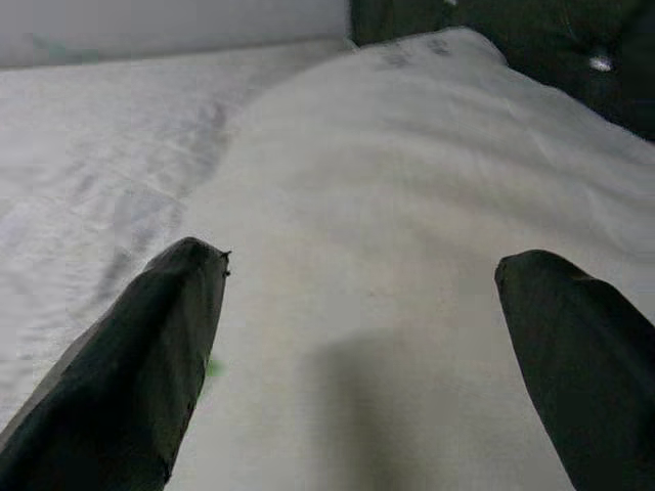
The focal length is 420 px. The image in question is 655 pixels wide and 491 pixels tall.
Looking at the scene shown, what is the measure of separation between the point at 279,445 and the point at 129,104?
0.882 metres

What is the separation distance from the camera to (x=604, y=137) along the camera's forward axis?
0.226 meters

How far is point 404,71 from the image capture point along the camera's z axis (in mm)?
310

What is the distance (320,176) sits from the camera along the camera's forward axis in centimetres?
22.3

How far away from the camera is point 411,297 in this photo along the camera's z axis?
14.9 cm

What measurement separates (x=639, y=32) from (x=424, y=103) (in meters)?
0.150

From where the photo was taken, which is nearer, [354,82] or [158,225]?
[354,82]

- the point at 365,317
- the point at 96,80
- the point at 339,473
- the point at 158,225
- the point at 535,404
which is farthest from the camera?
the point at 96,80

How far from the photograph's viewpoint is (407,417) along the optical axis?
0.121 meters

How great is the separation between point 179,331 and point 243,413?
72mm

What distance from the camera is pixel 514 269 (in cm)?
9.6

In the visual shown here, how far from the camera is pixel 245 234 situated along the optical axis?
187mm

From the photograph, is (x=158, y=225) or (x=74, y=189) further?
(x=74, y=189)

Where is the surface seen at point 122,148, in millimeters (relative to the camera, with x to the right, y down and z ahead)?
(-327, -149, 665)

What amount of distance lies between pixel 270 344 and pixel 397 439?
2.16 inches

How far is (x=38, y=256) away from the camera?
0.447 metres

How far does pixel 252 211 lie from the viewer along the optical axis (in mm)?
199

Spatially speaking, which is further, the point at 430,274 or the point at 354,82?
the point at 354,82

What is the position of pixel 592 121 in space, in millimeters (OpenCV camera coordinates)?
(156, -72, 247)

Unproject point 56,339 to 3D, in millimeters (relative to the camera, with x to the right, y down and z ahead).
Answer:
(-230, 82, 354)

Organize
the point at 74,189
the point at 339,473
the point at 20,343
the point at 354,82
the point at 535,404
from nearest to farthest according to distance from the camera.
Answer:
the point at 535,404 → the point at 339,473 → the point at 354,82 → the point at 20,343 → the point at 74,189

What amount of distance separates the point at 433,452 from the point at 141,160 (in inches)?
24.55

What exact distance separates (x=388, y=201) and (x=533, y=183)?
0.203 feet
